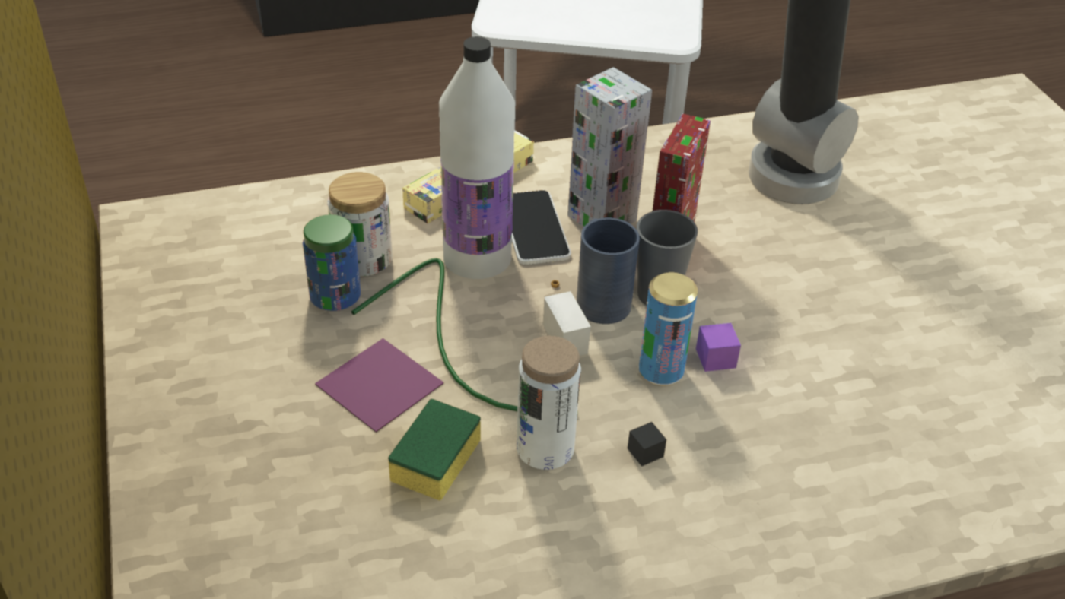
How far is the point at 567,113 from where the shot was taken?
2.864 metres

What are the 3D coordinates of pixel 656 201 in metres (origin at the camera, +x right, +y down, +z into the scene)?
(0.151, -0.119, 1.437)

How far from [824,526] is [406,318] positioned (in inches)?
21.42

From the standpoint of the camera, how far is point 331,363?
4.489ft

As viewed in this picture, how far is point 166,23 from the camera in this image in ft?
10.253

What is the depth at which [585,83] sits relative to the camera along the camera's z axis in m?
1.449

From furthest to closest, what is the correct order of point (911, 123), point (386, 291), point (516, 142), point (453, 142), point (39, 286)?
point (911, 123)
point (516, 142)
point (386, 291)
point (453, 142)
point (39, 286)

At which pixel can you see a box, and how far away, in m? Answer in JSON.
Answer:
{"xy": [608, 147], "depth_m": 1.455}

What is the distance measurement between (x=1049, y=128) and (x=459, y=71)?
3.207 ft

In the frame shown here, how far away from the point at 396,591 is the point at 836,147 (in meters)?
0.854

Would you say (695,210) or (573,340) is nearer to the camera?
(573,340)

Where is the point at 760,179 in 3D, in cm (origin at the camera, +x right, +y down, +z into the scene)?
(31.5, -16.7, 162.7)

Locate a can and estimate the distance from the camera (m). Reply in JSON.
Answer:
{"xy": [667, 328], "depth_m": 1.292}

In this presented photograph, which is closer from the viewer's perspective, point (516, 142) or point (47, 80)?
point (47, 80)

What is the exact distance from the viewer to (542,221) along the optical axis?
61.54 inches

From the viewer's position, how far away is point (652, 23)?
7.466 feet

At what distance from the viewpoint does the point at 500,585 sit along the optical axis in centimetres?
115.2

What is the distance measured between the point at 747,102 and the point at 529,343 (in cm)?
189.5

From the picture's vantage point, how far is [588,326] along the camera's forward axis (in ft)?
4.473
